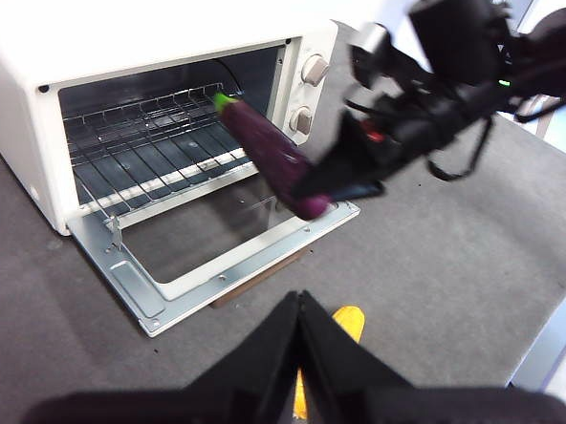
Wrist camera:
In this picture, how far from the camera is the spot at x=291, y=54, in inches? That's 20.3 in.
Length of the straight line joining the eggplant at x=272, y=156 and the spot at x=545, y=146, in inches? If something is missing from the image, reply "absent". About 27.8 in.
